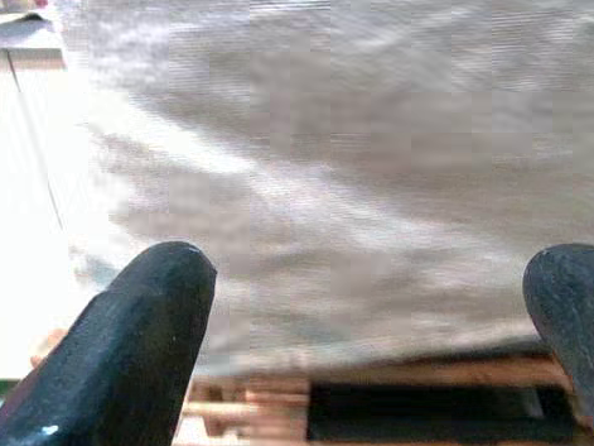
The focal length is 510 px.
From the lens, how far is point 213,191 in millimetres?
267

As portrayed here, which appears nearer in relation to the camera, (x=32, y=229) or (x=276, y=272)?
(x=276, y=272)

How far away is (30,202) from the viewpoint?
0.914 metres

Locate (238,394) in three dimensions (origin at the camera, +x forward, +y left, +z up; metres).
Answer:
(0.594, 0.068, -0.202)

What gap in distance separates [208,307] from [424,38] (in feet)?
0.578

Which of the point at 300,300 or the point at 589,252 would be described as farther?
the point at 300,300

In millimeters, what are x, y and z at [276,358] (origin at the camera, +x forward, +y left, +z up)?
(321, 13, -86)

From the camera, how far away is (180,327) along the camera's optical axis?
86 mm

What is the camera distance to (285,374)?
33.3 centimetres

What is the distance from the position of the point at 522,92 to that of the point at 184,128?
0.543 ft

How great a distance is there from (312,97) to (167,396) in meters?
0.187

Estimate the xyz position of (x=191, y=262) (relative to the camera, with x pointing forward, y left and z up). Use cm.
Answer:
(9.6, 2.0, -0.7)

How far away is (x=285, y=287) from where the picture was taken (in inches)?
11.49

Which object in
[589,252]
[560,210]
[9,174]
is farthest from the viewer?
[9,174]

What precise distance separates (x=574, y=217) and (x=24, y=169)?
880 millimetres

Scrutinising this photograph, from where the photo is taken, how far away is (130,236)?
0.946 ft

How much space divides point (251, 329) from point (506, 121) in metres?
0.186

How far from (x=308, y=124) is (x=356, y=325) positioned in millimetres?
126

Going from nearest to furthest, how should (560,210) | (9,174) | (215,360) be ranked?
(560,210) → (215,360) → (9,174)

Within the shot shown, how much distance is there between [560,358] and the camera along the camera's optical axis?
0.298 feet

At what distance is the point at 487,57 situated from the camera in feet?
0.754

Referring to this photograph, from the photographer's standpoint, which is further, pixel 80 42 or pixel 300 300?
pixel 300 300

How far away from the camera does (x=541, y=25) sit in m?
0.223
